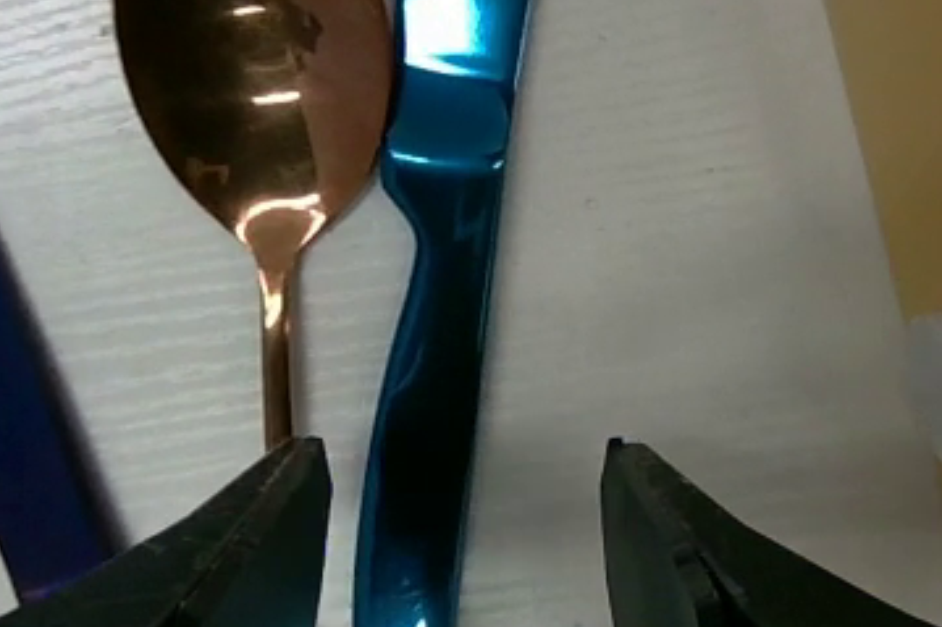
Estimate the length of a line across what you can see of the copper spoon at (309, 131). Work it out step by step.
Physical span ~ 3.1 cm
Opposite edges: (177, 175), (386, 106)
Span in pixels = sqrt((386 - 177)**2 + (175 - 106)**2) = 220 px
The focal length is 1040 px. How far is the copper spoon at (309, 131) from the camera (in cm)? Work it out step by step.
Distance from the camera = focal length * physical span / span in pixels = 1040 * 3.1 / 220 = 14.7 cm
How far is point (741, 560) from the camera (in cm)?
9.5
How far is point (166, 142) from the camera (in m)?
0.142
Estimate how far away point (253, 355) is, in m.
0.166
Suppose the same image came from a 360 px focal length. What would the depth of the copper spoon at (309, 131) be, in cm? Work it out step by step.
Distance from the camera = focal length * physical span / span in pixels = 360 * 3.1 / 220 = 5.1 cm
